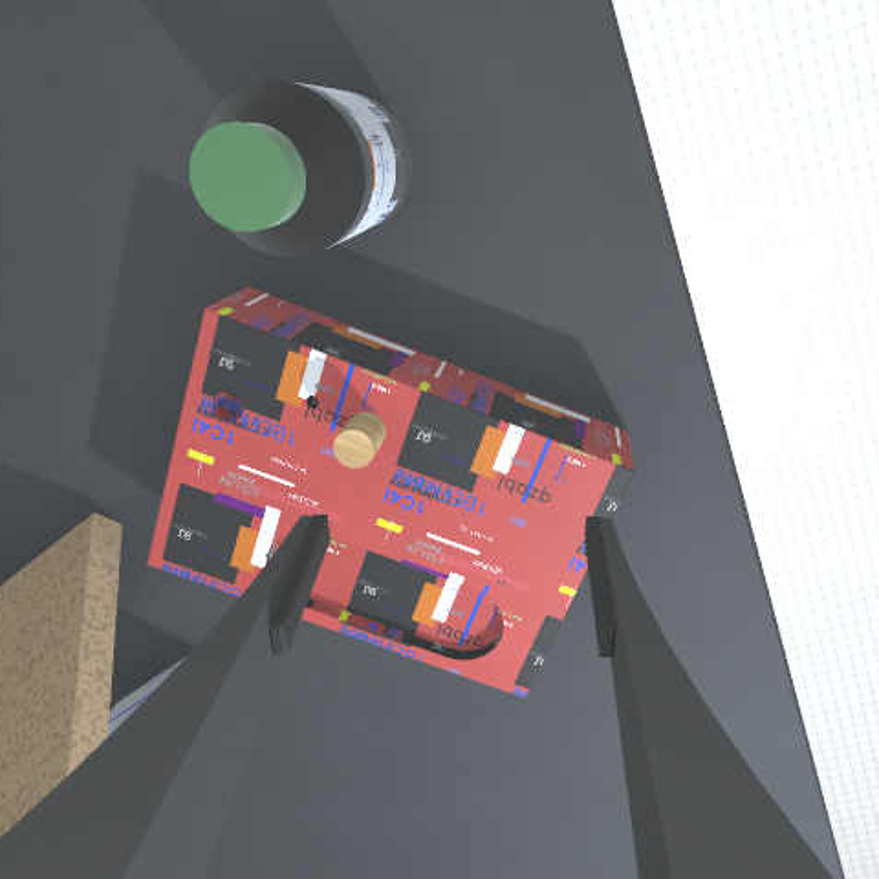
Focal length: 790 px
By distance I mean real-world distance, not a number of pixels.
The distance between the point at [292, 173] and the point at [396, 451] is 13 centimeters.
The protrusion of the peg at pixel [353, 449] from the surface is 2 centimeters.
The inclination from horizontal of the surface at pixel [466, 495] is 0 deg.
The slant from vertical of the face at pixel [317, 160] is 33 deg.
